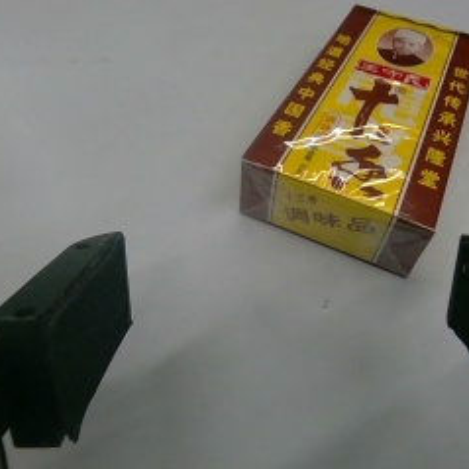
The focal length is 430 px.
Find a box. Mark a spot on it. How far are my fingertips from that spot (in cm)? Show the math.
Where the fingertips would meet: pixel (283, 262), depth ≈ 11.4 cm
Box: pixel (346, 159), depth ≈ 12.9 cm
Ahead = object depth − fingertip depth = 12.9 − 11.4 = 1.5 cm
Right of the fingertips ≈ 2.0 cm
Down from the fingertips ≈ -3.0 cm
Straight-line distance = √(ahead² + right² + down²) = √(1.5² + 2.0² + (-3.0)²) = 3.9 cm
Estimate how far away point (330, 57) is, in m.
0.164
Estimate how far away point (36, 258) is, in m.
0.132
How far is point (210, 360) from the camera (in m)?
0.115
